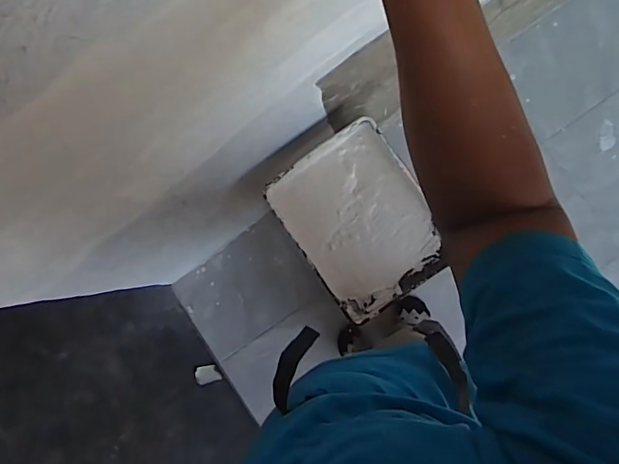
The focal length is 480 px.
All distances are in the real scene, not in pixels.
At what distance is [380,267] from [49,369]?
119.9 centimetres

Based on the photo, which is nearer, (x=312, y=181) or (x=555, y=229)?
(x=555, y=229)

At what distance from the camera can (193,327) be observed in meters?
1.524

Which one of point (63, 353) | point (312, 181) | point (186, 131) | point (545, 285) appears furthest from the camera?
point (63, 353)

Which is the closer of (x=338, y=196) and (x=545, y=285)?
(x=545, y=285)

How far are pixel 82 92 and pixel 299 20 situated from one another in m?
0.285

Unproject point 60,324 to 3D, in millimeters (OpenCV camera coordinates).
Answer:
(-807, 300, 1563)

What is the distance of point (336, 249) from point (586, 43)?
3.297 feet

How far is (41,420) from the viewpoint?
61.88 inches

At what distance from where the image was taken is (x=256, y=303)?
4.908 feet

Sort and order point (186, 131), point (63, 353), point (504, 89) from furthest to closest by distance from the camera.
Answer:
point (63, 353) > point (186, 131) > point (504, 89)

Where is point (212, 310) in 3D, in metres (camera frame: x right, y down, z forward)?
(-0.302, 0.243, 1.504)

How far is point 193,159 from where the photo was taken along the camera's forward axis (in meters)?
0.798

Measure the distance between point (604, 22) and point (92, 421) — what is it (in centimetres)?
194.9

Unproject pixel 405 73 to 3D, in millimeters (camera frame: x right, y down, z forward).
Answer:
(69, -114, 348)

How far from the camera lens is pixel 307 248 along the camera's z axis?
39.71 inches

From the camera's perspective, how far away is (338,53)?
2.557 ft

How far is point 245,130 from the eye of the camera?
822 mm

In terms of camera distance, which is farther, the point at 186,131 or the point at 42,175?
the point at 186,131

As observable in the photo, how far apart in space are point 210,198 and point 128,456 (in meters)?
1.006

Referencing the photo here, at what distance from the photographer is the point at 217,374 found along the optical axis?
1.515 metres

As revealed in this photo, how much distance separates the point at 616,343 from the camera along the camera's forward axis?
26.2 centimetres

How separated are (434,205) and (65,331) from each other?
4.940 feet
